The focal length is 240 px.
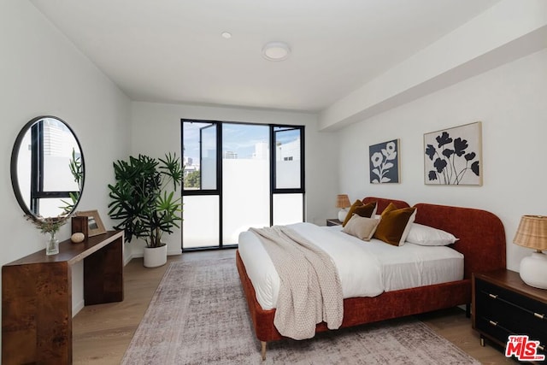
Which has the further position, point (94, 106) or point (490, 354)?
point (94, 106)

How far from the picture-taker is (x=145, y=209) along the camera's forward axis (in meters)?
3.60

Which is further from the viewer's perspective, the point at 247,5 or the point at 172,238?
the point at 172,238

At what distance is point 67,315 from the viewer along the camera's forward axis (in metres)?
1.65

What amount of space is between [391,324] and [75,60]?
164 inches

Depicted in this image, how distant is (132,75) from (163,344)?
10.4ft

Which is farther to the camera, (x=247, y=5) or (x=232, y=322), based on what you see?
(x=232, y=322)

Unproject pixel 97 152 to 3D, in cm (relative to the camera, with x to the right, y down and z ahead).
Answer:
(-222, -38, 299)

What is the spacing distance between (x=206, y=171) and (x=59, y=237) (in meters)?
2.59

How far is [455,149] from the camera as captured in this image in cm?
260

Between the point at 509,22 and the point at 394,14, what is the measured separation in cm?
84

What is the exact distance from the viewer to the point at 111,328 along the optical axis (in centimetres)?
220

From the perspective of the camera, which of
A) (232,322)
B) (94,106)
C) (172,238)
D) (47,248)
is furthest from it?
(172,238)

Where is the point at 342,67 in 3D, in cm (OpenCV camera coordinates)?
(87, -145, 298)

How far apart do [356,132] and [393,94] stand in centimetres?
147

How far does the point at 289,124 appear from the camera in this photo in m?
4.97

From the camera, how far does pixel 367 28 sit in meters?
2.20

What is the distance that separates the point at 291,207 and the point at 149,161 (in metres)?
2.87

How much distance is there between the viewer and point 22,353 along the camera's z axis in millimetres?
1591

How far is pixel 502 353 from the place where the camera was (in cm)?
184

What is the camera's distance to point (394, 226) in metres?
2.57

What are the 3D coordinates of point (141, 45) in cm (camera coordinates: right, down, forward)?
(-138, -143, 247)

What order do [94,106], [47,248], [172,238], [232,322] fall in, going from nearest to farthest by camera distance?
[47,248] → [232,322] → [94,106] → [172,238]
